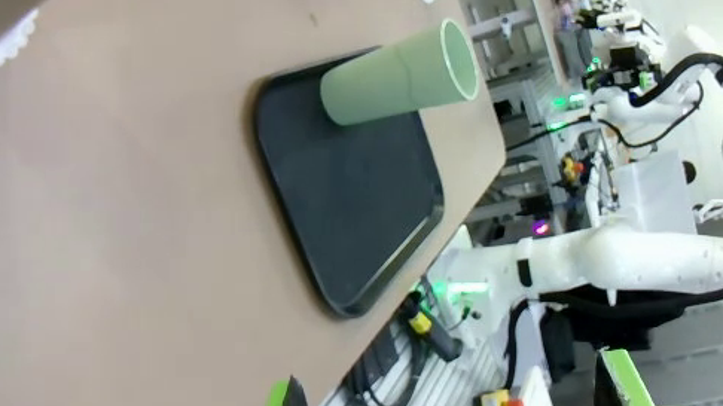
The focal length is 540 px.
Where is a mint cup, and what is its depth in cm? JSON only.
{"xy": [427, 70], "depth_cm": 52.5}
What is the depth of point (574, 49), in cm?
238.8
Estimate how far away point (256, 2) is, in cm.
52.3
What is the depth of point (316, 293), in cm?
51.6
